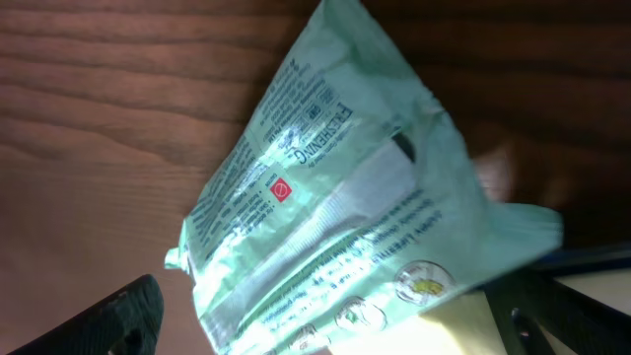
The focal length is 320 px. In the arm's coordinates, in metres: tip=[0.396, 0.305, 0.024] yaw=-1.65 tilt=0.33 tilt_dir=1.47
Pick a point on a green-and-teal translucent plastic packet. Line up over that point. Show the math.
Green-and-teal translucent plastic packet: pixel (345, 228)
Spot straight below the gripper: (312, 293)
Error right in the picture ≈ 0.009 m
Error up in the picture ≈ 0.028 m
Picture right, in the arm's axes = (cos(yaw), sin(yaw)) = (cos(-1.65), sin(-1.65)) = (-0.079, -0.997)
Picture up, in the arm's axes = (-sin(yaw), cos(yaw)) = (0.997, -0.079)
Move = error right × picture right + error up × picture up = 0.009 × (-0.079, -0.997) + 0.028 × (0.997, -0.079) = (0.027, -0.011) m
New position = tip + move = (0.396, 0.305) + (0.027, -0.011) = (0.423, 0.294) m
Distance to move = √(0.027² + (-0.011)²) = 0.029 m
Already lined up (within 0.02 m)? 0.029 ≥ 0.02, so no
